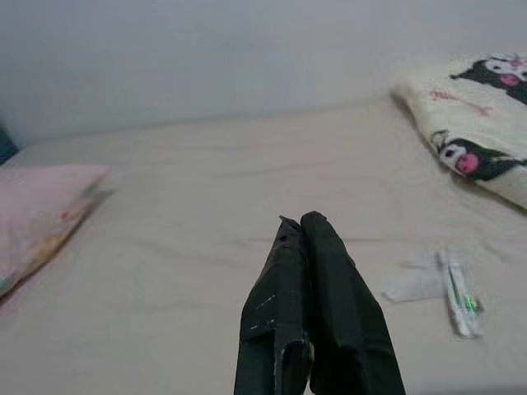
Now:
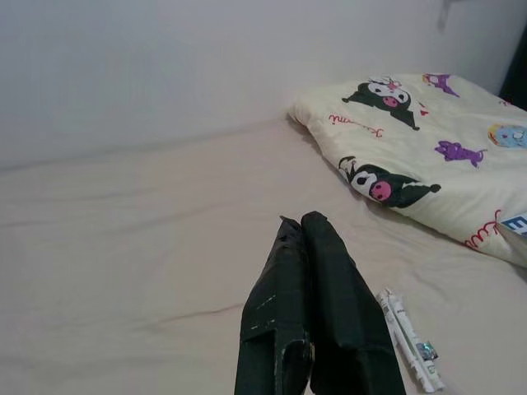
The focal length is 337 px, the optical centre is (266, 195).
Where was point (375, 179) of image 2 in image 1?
[463, 152]
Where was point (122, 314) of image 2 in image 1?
[216, 231]
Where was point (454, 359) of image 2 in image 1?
[502, 318]
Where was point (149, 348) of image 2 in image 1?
[231, 256]
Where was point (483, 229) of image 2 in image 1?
out of view
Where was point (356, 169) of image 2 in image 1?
[446, 143]
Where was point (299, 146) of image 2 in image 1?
[396, 121]
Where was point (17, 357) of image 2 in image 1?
[146, 244]
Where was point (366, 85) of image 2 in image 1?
[484, 62]
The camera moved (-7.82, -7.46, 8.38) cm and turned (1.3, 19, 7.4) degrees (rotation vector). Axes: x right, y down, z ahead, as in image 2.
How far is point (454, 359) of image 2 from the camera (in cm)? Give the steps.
Match in image 1: (502, 318)
Lens distortion: small
Without the rotation = (502, 318) rotated by (-1.3, -19, -7.4) degrees = (375, 287)
Parallax in x = 375 − 454 = -79 px
Pixels from centre = 375 − 266 = 109 px
Depth = (focal length × move right − pixels from centre × move ahead) ÷ parallax = (337 × (-7.82) − 109 × 8.38) ÷ (-79) = (-2635.34 − 913.42) ÷ (-79) = -3548.76 ÷ (-79) = 44.9 cm
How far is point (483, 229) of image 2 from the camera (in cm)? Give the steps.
Match in image 1: out of view, so can't triangulate
Estimated depth ≈ 58.4 cm
